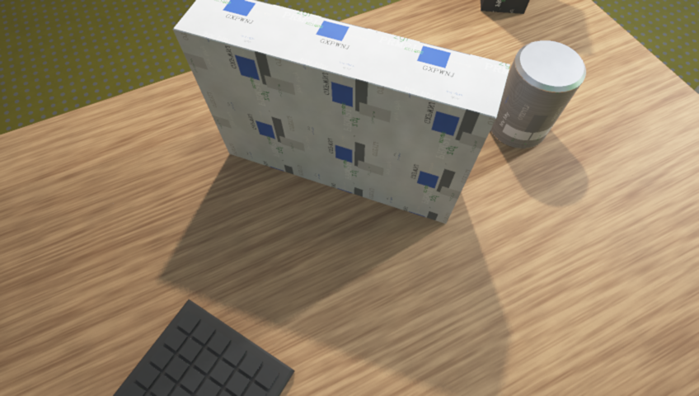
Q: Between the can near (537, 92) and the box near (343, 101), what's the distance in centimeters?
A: 21.9 centimeters or so.
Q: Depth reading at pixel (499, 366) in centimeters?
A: I'd say 41.0 centimeters.
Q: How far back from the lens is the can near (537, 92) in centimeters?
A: 44.3 centimeters.
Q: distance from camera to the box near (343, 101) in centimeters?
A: I'd estimate 36.2 centimeters.
